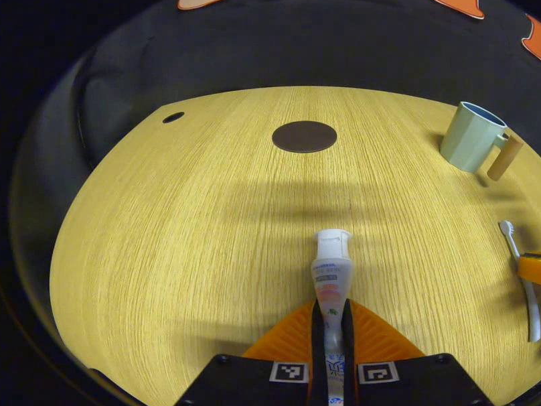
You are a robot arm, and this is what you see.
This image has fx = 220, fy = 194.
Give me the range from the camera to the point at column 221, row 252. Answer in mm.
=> 178 mm
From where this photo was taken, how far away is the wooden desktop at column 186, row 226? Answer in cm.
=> 20.4 cm
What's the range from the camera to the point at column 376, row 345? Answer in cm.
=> 6.4 cm
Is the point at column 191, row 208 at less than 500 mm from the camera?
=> yes
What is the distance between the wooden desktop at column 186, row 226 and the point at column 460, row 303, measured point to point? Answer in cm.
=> 26.4 cm
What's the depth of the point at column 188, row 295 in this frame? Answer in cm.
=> 15.7 cm
